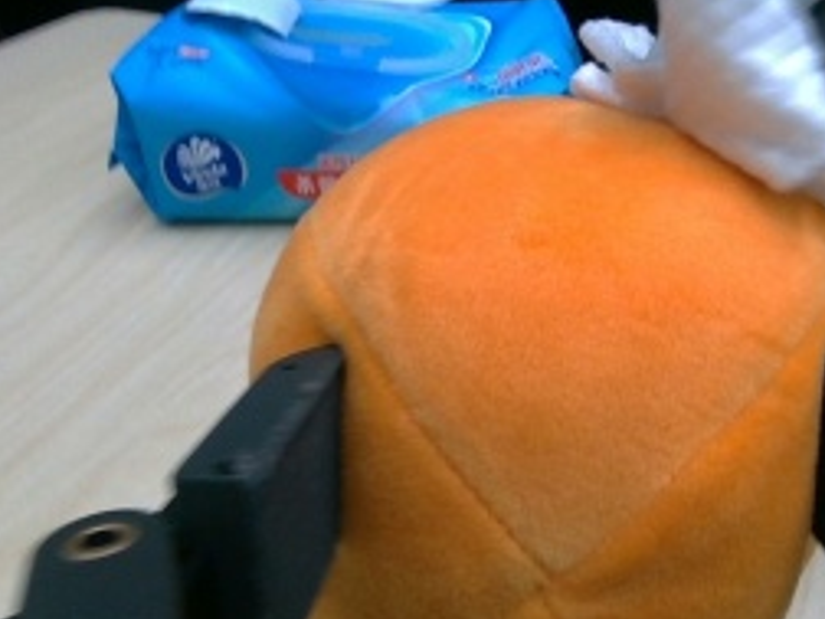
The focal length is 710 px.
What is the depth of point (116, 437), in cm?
22.9
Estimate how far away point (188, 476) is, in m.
0.062
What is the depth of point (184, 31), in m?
0.294
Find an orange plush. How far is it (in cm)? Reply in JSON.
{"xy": [584, 302], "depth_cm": 8.0}
